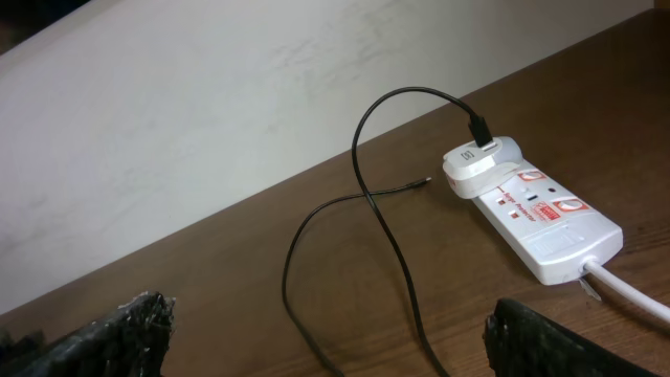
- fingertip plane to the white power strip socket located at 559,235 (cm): 14.7
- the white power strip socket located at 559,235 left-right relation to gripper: right
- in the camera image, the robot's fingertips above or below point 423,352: above
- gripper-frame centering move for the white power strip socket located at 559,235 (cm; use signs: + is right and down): 17.1, 6.8
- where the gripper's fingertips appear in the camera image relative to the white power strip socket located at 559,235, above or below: below
